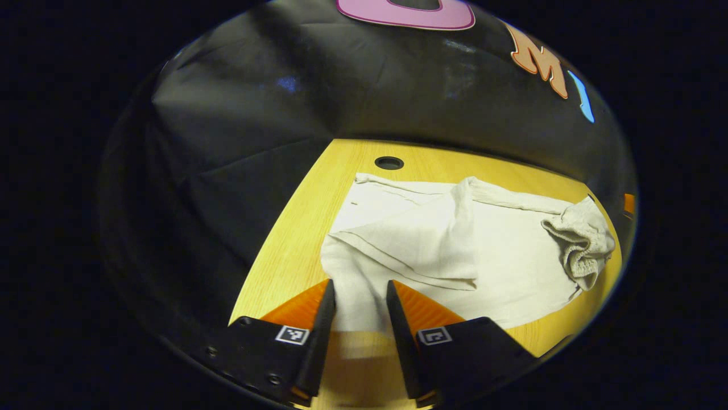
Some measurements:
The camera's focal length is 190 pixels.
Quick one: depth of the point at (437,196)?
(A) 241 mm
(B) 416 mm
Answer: (A) 241 mm
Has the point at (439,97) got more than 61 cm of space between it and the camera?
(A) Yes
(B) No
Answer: (B) No
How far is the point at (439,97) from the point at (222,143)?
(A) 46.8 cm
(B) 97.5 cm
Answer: (A) 46.8 cm
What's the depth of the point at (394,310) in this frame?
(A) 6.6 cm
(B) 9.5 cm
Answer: (B) 9.5 cm
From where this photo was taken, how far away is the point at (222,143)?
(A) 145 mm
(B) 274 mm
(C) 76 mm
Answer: (B) 274 mm
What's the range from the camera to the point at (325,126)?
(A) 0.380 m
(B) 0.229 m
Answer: (A) 0.380 m
